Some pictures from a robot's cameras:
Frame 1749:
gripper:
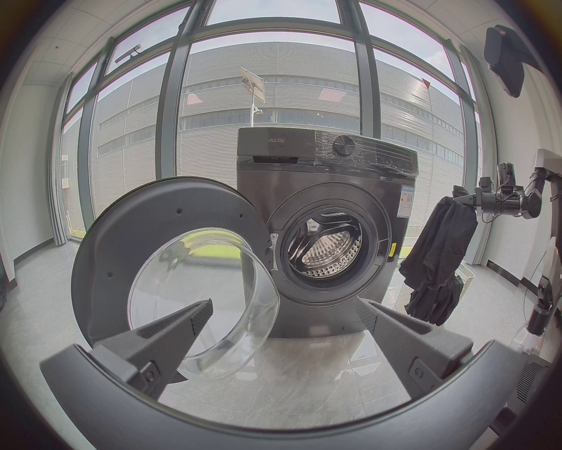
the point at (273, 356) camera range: 52.8 centimetres
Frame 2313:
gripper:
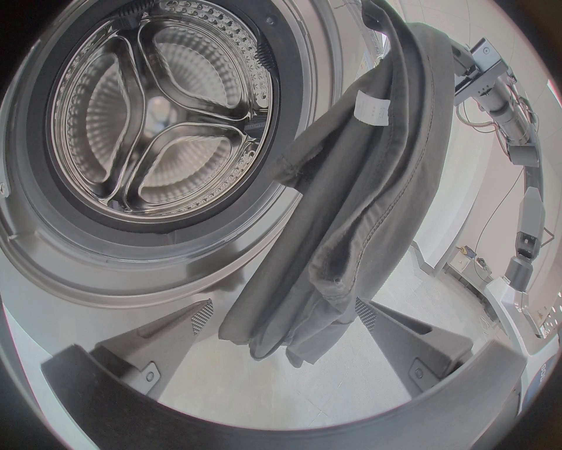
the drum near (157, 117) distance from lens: 23.0 centimetres
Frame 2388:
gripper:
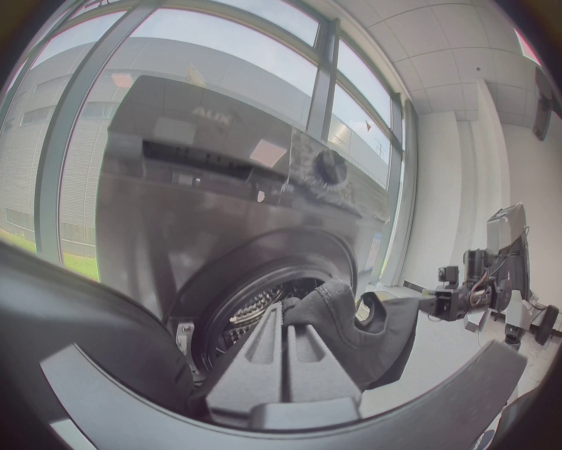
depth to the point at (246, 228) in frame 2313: 22.0 centimetres
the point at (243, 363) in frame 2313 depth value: 29.3 centimetres
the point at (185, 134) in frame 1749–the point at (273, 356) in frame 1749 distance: 150.5 centimetres
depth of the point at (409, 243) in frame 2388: 172.7 centimetres
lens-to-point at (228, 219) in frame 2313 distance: 20.5 centimetres
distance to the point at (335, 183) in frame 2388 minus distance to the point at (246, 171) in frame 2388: 7.5 centimetres
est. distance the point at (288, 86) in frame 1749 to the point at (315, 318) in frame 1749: 140.8 centimetres
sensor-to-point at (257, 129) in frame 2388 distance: 16.7 centimetres
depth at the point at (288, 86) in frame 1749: 84.8 centimetres
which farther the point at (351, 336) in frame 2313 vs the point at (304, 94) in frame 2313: the point at (351, 336) in frame 2313
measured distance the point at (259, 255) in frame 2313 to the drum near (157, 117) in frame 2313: 37.2 centimetres
